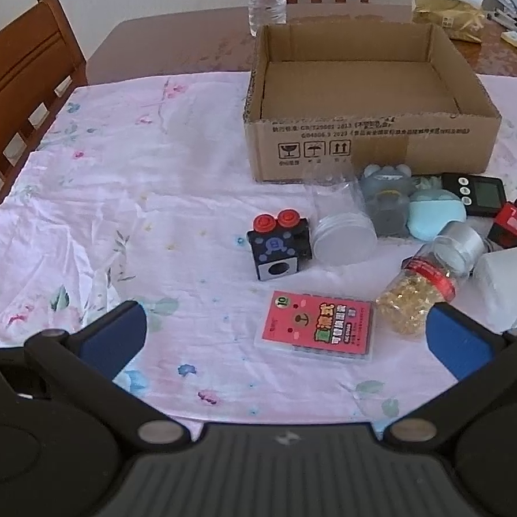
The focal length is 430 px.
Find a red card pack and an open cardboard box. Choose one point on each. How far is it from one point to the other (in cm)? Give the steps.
Red card pack: at (318, 324), depth ≈ 31.4 cm
Open cardboard box: at (373, 148), depth ≈ 40.3 cm
Gap across the image ≈ 15.5 cm
Depth gap = 40.3 - 31.4 = 8.9 cm
Total distance = √(gap across the image² + depth gap²) = √(15.5² + 8.9²) = 17.9 cm
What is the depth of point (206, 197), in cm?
42.3
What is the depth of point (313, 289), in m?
0.347
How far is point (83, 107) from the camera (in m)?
0.563
